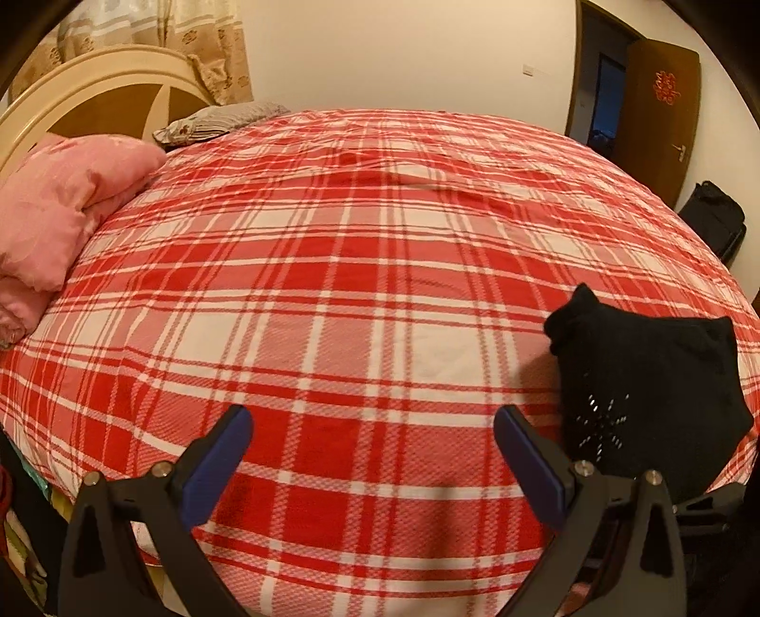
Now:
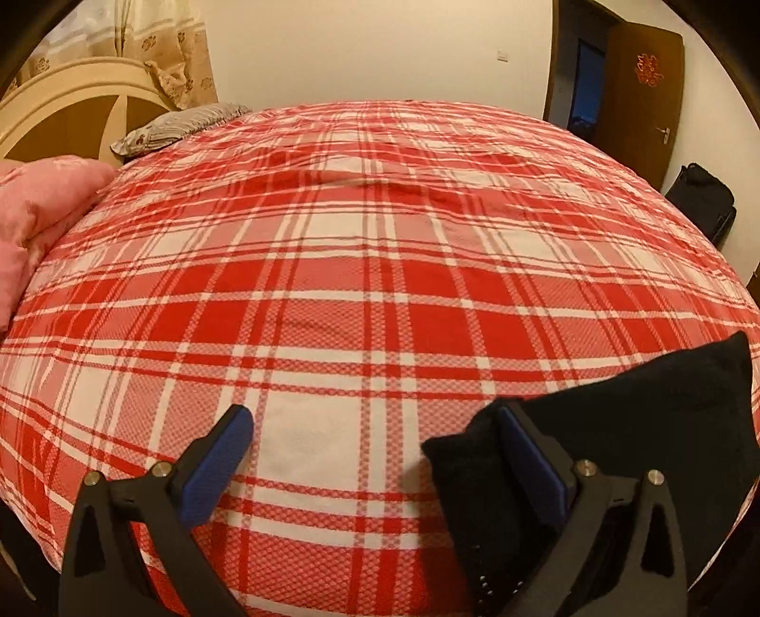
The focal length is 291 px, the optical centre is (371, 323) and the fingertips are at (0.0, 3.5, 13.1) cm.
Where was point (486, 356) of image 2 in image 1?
[546, 311]
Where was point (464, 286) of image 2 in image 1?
[526, 268]
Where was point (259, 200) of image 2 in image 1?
[350, 193]
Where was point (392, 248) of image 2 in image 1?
[473, 239]
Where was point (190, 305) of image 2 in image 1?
[321, 264]
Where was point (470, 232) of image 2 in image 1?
[523, 233]
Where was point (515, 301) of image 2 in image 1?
[559, 281]
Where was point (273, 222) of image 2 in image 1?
[372, 210]
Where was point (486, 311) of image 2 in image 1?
[542, 285]
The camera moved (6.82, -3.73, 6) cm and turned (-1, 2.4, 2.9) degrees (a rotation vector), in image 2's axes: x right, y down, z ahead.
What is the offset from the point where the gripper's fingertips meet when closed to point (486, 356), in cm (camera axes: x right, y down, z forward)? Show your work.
Match in image 1: (546, 311)
Lens distortion: too large to triangulate
Depth by eye ≈ 14.4 cm
Right of the camera ≈ 6.1 cm
Down from the camera ≈ 1.7 cm
Offset = (right, down, depth) - fingertips = (6.1, 1.7, 14.4) - (0.0, 3.5, 13.1) = (6.1, -1.8, 1.3) cm
Would closing now pinch that exact spot? no
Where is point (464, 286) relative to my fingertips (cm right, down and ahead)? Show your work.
Match in image 1: (526, 268)
Lens distortion: too large to triangulate
Depth by eye ≈ 17.9 cm
Right of the camera ≈ 6.0 cm
Down from the camera ≈ -2.4 cm
Offset = (right, down, depth) - fingertips = (6.0, -2.4, 17.9) - (0.0, 3.5, 13.1) = (6.0, -5.9, 4.8) cm
Would closing now pinch that exact spot? no
